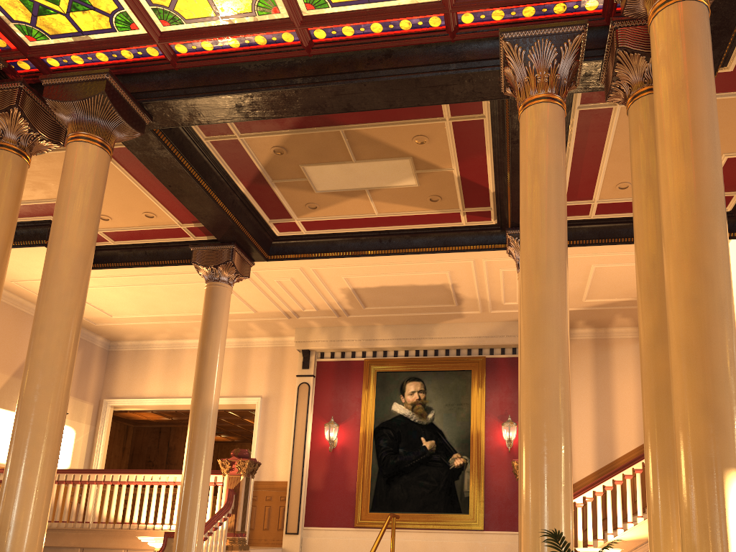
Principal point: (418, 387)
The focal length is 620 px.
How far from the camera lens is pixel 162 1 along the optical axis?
4.98 metres

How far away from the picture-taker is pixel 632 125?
4732 millimetres

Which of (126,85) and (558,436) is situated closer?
(558,436)

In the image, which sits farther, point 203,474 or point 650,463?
point 203,474

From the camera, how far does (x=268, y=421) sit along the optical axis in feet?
44.1

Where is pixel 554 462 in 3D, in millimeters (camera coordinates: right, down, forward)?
(913, 496, 4121)

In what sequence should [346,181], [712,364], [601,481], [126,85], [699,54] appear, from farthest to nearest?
[601,481]
[346,181]
[126,85]
[699,54]
[712,364]

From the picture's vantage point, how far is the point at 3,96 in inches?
216

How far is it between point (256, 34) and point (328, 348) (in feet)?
26.3

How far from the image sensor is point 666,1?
390 centimetres

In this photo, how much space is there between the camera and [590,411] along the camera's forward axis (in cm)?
1242

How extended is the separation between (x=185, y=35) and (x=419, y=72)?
2.00 meters

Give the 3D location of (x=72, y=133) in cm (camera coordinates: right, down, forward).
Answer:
(-302, -220, 541)

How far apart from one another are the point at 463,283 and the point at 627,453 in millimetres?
4746

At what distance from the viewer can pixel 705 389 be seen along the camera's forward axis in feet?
10.8

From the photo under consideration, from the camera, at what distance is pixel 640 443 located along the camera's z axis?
1213 centimetres

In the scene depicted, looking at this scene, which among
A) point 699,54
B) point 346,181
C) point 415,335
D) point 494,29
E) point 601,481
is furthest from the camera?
point 415,335

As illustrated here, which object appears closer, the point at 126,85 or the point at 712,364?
the point at 712,364

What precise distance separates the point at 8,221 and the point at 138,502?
506cm

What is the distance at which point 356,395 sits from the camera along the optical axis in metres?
13.0

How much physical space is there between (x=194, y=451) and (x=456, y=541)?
19.1ft

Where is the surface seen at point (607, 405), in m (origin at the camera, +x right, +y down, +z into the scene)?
(3.78, 0.36, 12.39)

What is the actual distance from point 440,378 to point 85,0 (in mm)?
8912
